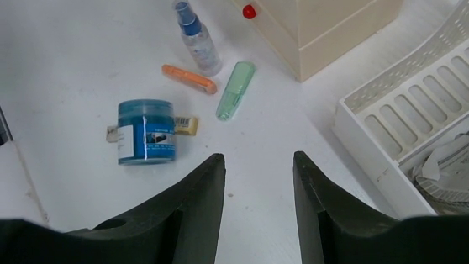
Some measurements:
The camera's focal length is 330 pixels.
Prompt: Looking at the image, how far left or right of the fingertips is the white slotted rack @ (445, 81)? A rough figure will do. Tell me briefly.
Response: 9 inches to the right, more or less.

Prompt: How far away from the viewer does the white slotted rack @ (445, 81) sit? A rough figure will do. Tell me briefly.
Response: Around 17 inches.

